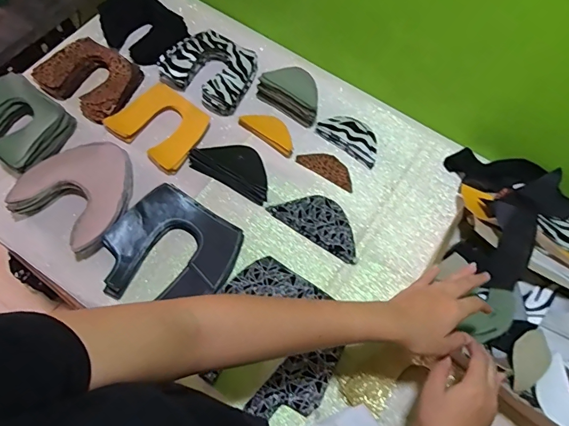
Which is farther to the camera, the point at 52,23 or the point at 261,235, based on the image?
the point at 52,23

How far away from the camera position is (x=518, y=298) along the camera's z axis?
619 mm

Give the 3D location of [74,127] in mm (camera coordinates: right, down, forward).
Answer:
(-375, -154, 729)

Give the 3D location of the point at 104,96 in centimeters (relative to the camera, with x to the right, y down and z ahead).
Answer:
(-32.3, -20.8, 73.4)

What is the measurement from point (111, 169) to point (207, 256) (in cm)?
20.9

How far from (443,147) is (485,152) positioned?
0.068m

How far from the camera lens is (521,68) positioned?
610mm

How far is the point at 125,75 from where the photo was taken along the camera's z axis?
0.758 meters

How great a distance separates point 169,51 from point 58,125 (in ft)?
0.774

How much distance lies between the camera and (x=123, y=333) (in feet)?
0.966

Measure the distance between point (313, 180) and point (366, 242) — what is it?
0.138 meters

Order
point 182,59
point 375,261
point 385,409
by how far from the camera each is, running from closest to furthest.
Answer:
point 385,409
point 375,261
point 182,59

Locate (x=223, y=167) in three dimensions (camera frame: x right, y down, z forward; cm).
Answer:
(-10.3, -7.7, 70.3)

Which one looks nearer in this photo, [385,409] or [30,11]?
[385,409]

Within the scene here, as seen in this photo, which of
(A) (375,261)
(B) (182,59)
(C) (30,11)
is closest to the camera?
(A) (375,261)

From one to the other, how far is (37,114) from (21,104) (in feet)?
0.131

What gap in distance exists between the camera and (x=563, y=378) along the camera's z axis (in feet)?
1.836

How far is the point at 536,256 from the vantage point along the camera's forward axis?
588mm

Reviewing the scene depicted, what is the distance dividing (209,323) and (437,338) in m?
0.245

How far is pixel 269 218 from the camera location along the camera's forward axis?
0.680 metres

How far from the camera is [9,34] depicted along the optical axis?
0.855 meters

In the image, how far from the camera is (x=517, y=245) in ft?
1.903

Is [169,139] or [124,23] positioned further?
[124,23]
